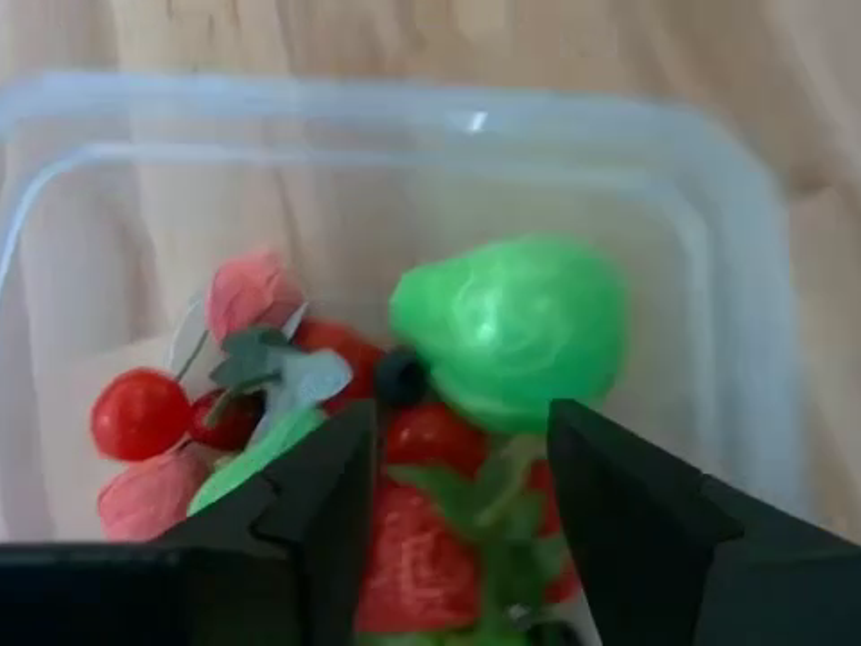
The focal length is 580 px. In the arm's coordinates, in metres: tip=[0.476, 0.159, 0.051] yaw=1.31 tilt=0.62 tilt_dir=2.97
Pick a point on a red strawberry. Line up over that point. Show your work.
Red strawberry: pixel (422, 576)
Spot straight below the gripper: (473, 439)
Error right in the picture ≈ -0.011 m
Error up in the picture ≈ -0.028 m
Picture right, in the arm's axes = (cos(yaw), sin(yaw)) = (cos(1.31), sin(1.31)) = (0.258, 0.966)
Picture up, in the arm's axes = (-sin(yaw), cos(yaw)) = (-0.966, 0.258)
Move = error right × picture right + error up × picture up = -0.011 × (0.258, 0.966) + (-0.028) × (-0.966, 0.258) = (0.024, -0.018) m
New position = tip + move = (0.476, 0.159) + (0.024, -0.018) = (0.500, 0.141) m
Length of the move = √(0.024² + (-0.018)²) = 0.030 m
Already lined up (within 0.02 m)? 0.030 ≥ 0.02, so no
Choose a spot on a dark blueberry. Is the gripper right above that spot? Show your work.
Dark blueberry: pixel (402, 374)
Spot straight below the gripper: (473, 439)
Error right in the picture ≈ -0.016 m
Error up in the picture ≈ 0.016 m
Picture right, in the arm's axes = (cos(yaw), sin(yaw)) = (cos(1.31), sin(1.31)) = (0.258, 0.966)
Picture up, in the arm's axes = (-sin(yaw), cos(yaw)) = (-0.966, 0.258)
Move = error right × picture right + error up × picture up = -0.016 × (0.258, 0.966) + 0.016 × (-0.966, 0.258) = (-0.020, -0.011) m
New position = tip + move = (0.476, 0.159) + (-0.020, -0.011) = (0.456, 0.148) m
Length of the move = √((-0.020)² + (-0.011)²) = 0.023 m
Lined up (within 0.02 m)? 0.023 ≥ 0.02, so no
